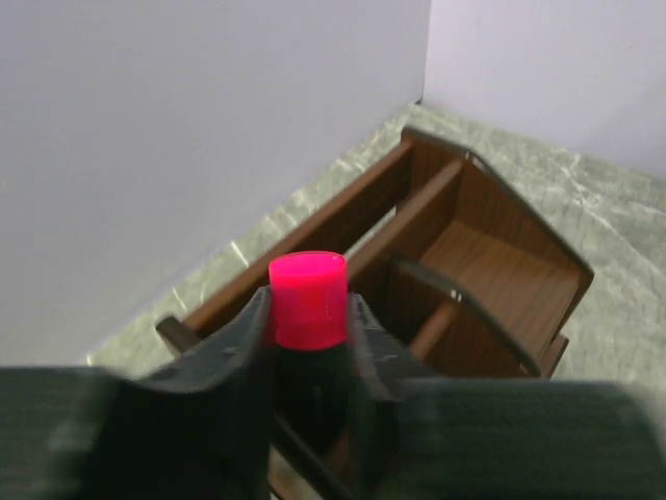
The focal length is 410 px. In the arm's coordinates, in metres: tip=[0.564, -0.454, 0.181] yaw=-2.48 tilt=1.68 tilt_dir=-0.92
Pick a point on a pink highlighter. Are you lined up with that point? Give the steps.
Pink highlighter: at (308, 280)
Going straight down, the gripper lands at: (315, 301)
Offset right in the picture ≈ -0.001 m
Offset up in the picture ≈ -0.007 m (measured parallel to the ground, though from here the point appears above the landing spot)
Picture right, in the arm's axes = (cos(yaw), sin(yaw)) = (cos(-2.48), sin(-2.48)) = (-0.789, -0.614)
Picture up, in the arm's axes = (-sin(yaw), cos(yaw)) = (0.614, -0.789)
Move = offset right · picture right + offset up · picture up = -0.001 · (-0.789, -0.614) + (-0.007) · (0.614, -0.789) = (-0.004, 0.006) m
Target = tip + move = (0.564, -0.454) + (-0.004, 0.006) = (0.560, -0.448) m
Length of the move = √((-0.004)² + 0.006²) = 0.007 m
Lined up (within 0.02 m)? 0.007 < 0.02, so yes
